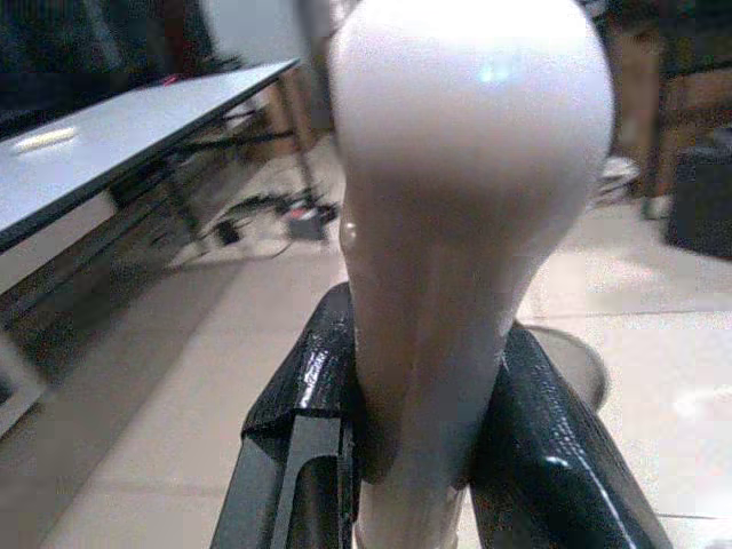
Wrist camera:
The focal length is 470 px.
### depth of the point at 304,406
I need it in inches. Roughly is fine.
2 inches

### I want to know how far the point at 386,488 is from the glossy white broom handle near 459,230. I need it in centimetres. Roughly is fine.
5 centimetres

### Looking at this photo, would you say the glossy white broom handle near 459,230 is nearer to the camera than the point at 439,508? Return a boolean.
true

